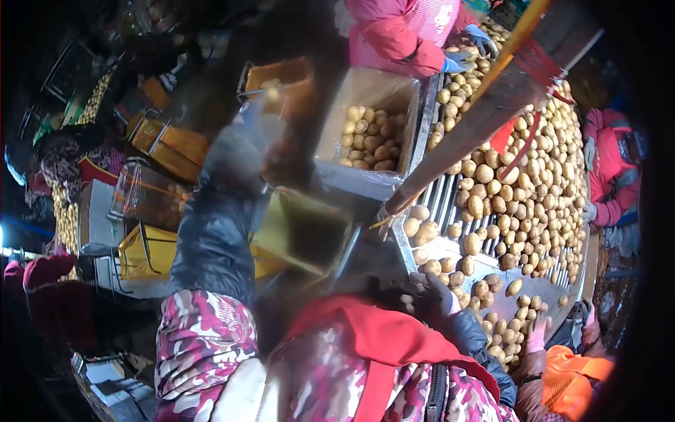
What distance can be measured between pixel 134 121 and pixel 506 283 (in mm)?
2597

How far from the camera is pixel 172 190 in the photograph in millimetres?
1150

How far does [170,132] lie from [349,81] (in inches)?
35.52

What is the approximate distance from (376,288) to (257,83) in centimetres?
129.1

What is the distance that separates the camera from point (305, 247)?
126.9cm

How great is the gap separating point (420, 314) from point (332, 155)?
22.50 inches

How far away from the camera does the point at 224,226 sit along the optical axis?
284 millimetres

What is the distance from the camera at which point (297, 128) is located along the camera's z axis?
2.716 feet

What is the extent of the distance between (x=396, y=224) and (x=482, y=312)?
42.0 cm

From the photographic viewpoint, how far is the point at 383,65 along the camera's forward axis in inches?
23.86

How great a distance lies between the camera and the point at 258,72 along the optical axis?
833 mm

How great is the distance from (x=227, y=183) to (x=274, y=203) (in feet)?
1.323

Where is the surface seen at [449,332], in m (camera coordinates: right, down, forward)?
(0.235, 0.234, 0.311)

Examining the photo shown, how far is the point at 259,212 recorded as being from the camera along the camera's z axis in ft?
1.230

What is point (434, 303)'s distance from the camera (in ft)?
1.198

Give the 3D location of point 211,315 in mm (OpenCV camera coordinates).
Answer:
(-116, 109, 179)

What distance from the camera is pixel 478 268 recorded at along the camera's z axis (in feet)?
1.609

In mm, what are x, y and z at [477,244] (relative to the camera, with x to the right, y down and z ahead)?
(413, 98, 476)
